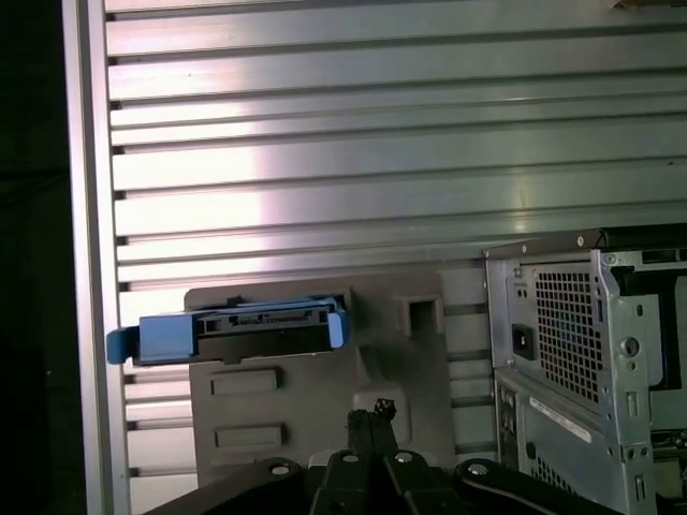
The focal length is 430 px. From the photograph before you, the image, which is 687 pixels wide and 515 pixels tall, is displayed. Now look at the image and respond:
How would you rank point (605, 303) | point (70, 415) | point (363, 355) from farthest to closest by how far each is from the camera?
point (70, 415)
point (363, 355)
point (605, 303)

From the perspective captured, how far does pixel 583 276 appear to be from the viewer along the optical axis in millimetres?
238

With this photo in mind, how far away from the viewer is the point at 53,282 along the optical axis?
1159 millimetres

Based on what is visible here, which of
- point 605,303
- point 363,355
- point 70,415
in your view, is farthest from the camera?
point 70,415

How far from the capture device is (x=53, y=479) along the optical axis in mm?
1138

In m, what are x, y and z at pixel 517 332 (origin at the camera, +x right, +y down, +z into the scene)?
(0.136, 0.055, 0.330)

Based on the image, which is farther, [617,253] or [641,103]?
[641,103]

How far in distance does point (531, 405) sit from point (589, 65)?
29.8 cm

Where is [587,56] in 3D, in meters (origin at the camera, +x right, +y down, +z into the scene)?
(0.216, -0.183, 0.372)

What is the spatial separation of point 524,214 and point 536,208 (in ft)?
0.04

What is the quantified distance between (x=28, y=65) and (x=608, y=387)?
1550 millimetres

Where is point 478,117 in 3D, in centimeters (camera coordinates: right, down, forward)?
(11.8, -12.7, 37.1)

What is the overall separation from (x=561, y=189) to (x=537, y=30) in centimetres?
14.3

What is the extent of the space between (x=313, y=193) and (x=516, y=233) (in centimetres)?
18.0

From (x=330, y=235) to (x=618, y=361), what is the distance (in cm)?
23.2

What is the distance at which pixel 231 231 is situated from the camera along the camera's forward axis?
367 millimetres

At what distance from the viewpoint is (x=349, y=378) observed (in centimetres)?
35.6

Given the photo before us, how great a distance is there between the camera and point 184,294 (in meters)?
0.36

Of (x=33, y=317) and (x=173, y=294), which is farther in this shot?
(x=33, y=317)

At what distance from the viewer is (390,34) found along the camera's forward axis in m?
0.37

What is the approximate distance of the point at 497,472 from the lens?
110 millimetres

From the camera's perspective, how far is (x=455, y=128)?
37.0 centimetres
